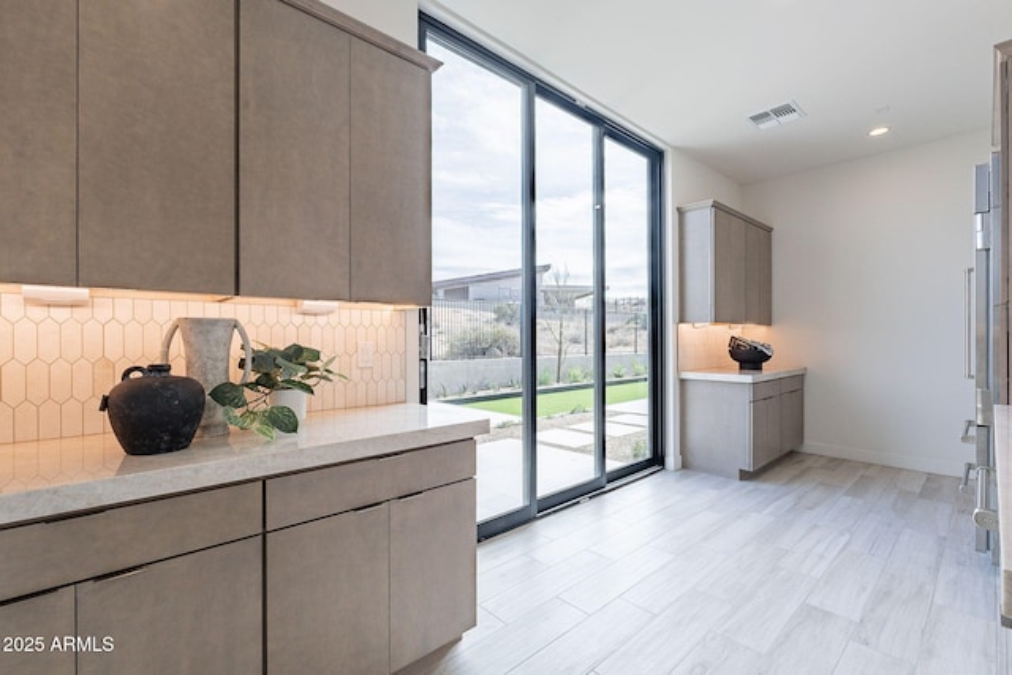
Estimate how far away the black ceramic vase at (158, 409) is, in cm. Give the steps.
Edge pixels: (98, 408), (204, 408)
True span ≈ 29.6 cm
Span in pixels = 204 − 98 = 106 px
Focal length ≈ 460 px
Depth = focal length × true span / span in pixels = 460 × 29.6 / 106 = 128.5 cm
